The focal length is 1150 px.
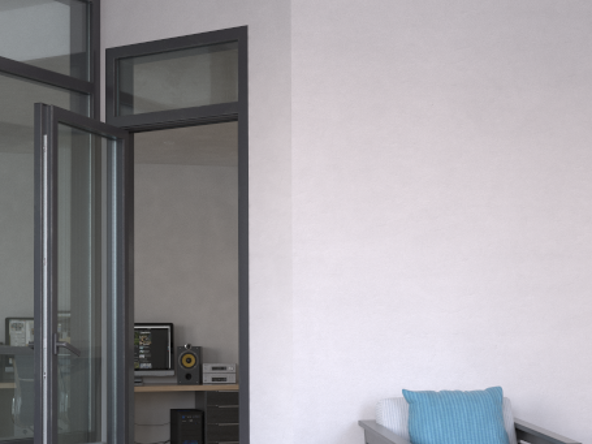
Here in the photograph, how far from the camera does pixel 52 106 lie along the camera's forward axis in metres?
5.45

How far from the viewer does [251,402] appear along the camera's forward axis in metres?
5.61

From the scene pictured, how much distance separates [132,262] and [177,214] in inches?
162

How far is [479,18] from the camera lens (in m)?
5.93

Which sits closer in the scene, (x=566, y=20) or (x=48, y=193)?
(x=48, y=193)

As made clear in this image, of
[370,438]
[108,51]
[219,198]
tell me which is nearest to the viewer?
[370,438]

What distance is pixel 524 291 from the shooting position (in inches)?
231

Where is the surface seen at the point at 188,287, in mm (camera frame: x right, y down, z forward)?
(-966, 584, 10305)

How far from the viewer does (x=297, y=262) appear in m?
5.57

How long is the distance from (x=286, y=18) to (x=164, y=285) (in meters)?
4.95

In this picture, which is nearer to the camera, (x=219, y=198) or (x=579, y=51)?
(x=579, y=51)

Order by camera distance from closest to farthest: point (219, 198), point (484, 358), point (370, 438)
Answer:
point (370, 438) < point (484, 358) < point (219, 198)

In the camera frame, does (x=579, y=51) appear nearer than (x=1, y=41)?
No

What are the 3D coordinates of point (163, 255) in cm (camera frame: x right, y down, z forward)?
(-118, 30, 1028)

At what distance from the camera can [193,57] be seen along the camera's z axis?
19.6 feet

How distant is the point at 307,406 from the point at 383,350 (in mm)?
469

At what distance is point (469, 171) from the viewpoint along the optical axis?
5.84 meters

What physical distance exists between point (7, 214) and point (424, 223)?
2.05m

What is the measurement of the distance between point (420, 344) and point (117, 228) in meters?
1.69

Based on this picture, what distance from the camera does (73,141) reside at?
570 cm

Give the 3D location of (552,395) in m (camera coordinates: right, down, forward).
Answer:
(1.31, 0.88, 5.84)

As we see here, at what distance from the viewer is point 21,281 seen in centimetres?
567

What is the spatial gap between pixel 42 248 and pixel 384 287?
5.43 feet
